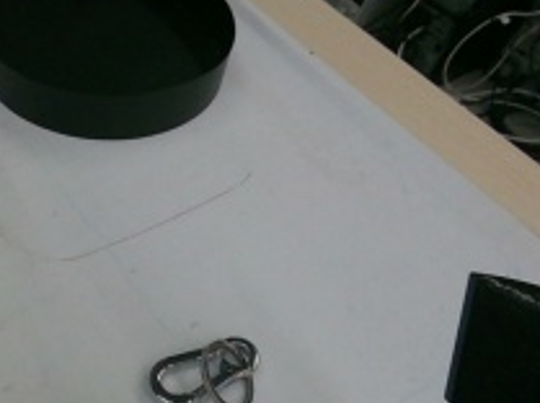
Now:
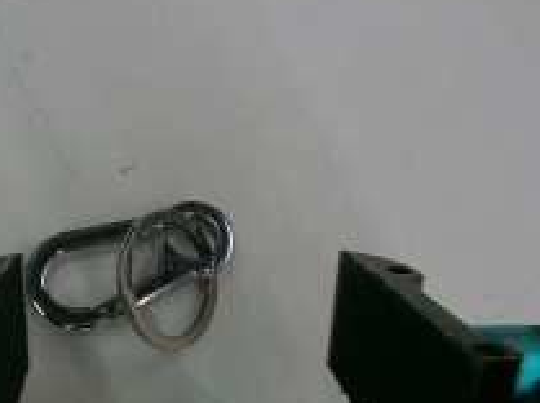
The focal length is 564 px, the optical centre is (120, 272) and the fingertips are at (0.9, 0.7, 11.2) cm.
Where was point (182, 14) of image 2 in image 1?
[214, 242]
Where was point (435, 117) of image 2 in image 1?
[363, 284]
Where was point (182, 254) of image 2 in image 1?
[232, 363]
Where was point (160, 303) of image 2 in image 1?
[226, 390]
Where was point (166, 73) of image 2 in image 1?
[209, 273]
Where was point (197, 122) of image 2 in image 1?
[229, 297]
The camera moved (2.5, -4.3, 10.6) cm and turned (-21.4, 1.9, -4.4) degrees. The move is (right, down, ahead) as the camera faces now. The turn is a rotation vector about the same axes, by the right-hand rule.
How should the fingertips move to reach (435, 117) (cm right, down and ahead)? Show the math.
In image 1: (363, 284)
Lens distortion: small
With the camera's turn undone = (363, 284) rotated by (21.4, -1.9, 4.4) degrees = (361, 86)
Disparity in x = 361 − 435 = -74 px
Pixels from centre = 361 − 120 = 241 px
Depth = (focal length × move right − pixels from centre × move ahead) / disparity = (564 × 2.5 − 241 × 10.6) / (-74) = (1410 − 2554.6) / (-74) = -1144.6 / (-74) = 15.5 cm
Right of the camera = (x − centre x) × depth / focal length = (435 − 120) × 15.5 / 564 = 8.7 cm
Down from the camera = (y − centre y) × depth / focal length = (117 − 272) × 15.5 / 564 = -4.3 cm
From the fingertips = (right, down, depth) − fingertips = (8.7, -4.3, 15.5) − (0.9, 0.7, 11.2) = (7.8, -5.0, 4.3) cm
Between the fingers? no
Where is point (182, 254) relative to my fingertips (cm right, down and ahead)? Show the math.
In image 1: (232, 363)
Lens distortion: small
With the camera's turn undone = (232, 363) rotated by (21.4, -1.9, 4.4) degrees = (214, 158)
Disparity in y = 158 − 254 = -96 px
Pixels from centre = 158 − 272 = -114 px
Depth = (focal length × move down − pixels from centre × move ahead) / disparity = (564 × (-4.3) − (-114) × 10.6) / (-96) = (-2425.2 − (-1208.4)) / (-96) = -1216.8 / (-96) = 12.7 cm
Right of the camera = (x − centre x) × depth / focal length = (182 − 120) × 12.7 / 564 = 1.4 cm
Down from the camera = (y − centre y) × depth / focal length = (254 − 272) × 12.7 / 564 = -0.4 cm
From the fingertips = (right, down, depth) − fingertips = (1.4, -0.4, 12.7) − (0.9, 0.7, 11.2) = (0.5, -1.1, 1.5) cm
Between the fingers? no
